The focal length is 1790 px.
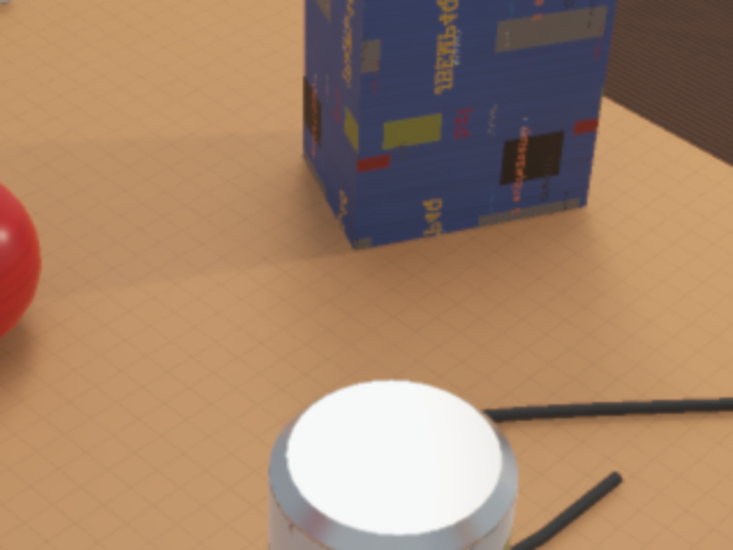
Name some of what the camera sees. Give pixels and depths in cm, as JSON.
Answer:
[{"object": "box", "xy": [461, 1], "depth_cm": 59.0}]

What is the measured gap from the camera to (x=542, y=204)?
660 mm

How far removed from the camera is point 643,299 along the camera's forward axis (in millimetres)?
629

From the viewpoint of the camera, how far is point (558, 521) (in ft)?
1.771

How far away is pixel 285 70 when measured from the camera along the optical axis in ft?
2.400

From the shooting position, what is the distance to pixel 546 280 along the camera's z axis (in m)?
0.635

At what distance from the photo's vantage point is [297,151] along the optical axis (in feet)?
2.261

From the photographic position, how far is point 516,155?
641mm
